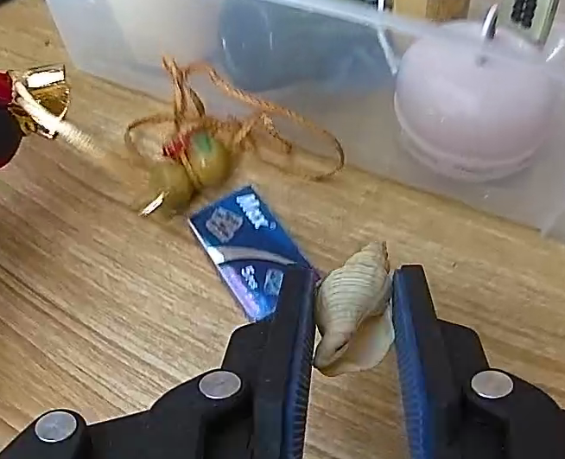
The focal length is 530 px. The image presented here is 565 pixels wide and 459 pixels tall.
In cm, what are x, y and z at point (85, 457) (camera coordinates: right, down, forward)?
(-2.9, 3.4, 7.0)

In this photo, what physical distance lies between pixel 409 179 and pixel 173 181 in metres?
0.085

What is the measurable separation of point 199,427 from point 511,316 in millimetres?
126

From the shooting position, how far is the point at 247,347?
0.092 meters

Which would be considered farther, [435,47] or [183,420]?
[435,47]

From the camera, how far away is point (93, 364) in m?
0.166

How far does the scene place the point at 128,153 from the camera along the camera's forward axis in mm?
218

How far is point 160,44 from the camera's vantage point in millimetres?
196

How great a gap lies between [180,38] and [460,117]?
10.6 cm

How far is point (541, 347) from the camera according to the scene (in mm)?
156

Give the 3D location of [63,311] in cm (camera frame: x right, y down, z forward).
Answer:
(-7.8, 3.1, 17.8)

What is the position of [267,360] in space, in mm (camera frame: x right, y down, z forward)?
(-3, 22, 86)

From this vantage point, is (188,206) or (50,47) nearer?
(188,206)

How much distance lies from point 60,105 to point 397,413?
0.140 metres

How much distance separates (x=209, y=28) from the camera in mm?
175

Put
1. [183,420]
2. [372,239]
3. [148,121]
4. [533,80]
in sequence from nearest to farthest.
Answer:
[183,420], [533,80], [372,239], [148,121]

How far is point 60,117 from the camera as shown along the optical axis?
156 mm

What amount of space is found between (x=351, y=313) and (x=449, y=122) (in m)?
0.074

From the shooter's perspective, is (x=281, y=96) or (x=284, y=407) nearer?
(x=284, y=407)

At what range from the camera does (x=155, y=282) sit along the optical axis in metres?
0.182

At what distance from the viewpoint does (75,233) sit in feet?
0.644

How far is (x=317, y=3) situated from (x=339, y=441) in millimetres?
128

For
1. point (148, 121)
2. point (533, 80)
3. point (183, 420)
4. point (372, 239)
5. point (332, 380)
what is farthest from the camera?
point (148, 121)
